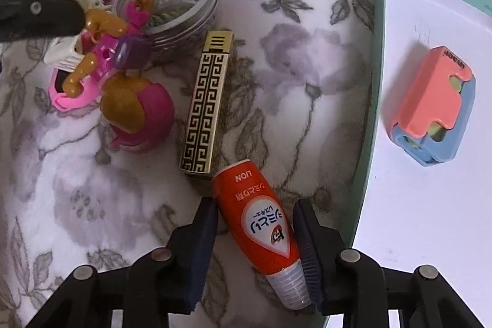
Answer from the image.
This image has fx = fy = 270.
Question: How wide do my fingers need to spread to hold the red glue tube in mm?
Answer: ~23 mm

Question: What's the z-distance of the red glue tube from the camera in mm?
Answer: ~108 mm

